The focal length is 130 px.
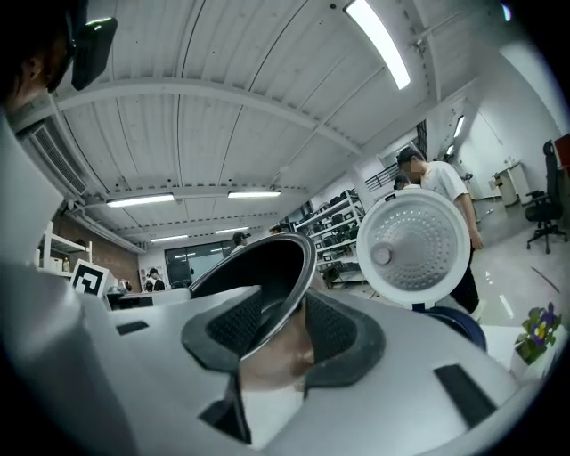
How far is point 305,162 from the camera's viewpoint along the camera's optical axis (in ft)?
9.057

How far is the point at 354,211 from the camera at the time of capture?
98.88 inches

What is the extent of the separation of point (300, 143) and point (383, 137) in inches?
72.60

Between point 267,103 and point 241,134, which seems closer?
point 267,103

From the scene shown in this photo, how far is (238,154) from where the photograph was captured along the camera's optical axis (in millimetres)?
2021

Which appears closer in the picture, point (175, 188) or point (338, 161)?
point (175, 188)

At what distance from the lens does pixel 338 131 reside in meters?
2.055

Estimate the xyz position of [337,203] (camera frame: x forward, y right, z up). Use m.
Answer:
(2.884, 1.201, 0.422)

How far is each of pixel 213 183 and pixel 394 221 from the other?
2.895 metres

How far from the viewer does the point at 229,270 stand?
235mm

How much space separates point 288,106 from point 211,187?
2065 millimetres

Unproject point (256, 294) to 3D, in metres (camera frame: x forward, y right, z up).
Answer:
(0.096, -0.021, -0.056)

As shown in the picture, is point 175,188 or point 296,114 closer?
point 296,114

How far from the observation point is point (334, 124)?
1.887 m

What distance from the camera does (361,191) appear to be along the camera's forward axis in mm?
2759

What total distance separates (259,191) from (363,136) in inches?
97.96

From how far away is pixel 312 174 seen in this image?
130.54 inches
